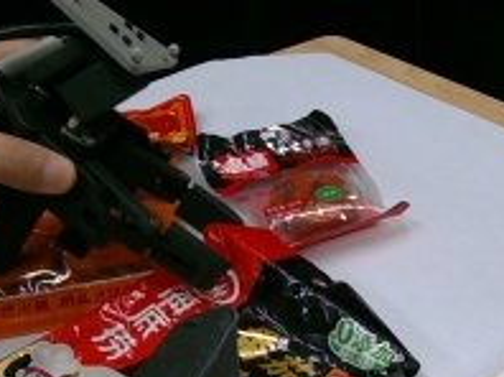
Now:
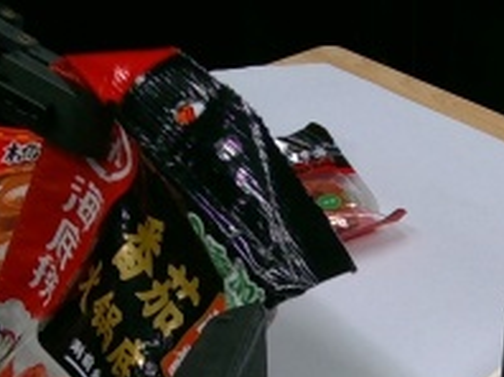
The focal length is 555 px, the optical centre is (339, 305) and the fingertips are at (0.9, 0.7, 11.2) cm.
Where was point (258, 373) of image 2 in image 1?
out of view
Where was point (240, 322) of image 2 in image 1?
[207, 325]
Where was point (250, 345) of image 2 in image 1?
[215, 348]
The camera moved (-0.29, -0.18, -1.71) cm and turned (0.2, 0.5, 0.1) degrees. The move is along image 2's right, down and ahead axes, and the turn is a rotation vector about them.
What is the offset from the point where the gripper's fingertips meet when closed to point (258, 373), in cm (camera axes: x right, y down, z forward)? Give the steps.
Match in image 1: out of view, so can't triangulate
Depth ≈ 8.8 cm
Right of the camera = (x - centre x) × depth / focal length = (258 - 339) × 8.8 / 555 = -1.3 cm
Down from the camera = (y - centre y) × depth / focal length = (373 - 305) × 8.8 / 555 = 1.1 cm
Offset = (right, down, depth) - fingertips = (-1.3, 1.1, 8.8) - (0.9, 0.7, 11.2) = (-2.2, 0.4, -2.4) cm
Would closing now pinch that exact spot? maybe
